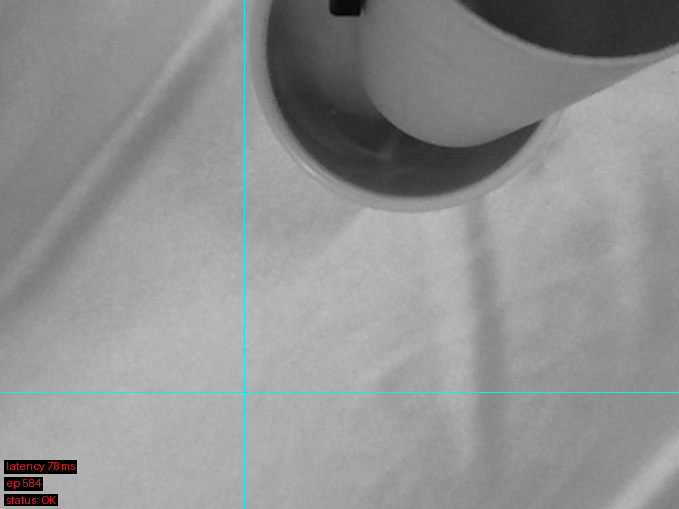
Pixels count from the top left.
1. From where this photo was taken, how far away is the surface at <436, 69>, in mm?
144
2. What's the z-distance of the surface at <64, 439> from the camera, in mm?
295
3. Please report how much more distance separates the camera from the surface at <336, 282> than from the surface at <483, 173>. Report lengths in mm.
89
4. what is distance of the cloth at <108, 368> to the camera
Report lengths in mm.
289
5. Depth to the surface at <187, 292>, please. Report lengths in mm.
283
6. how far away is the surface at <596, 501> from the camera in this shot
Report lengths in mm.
328
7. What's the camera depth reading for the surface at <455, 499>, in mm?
321
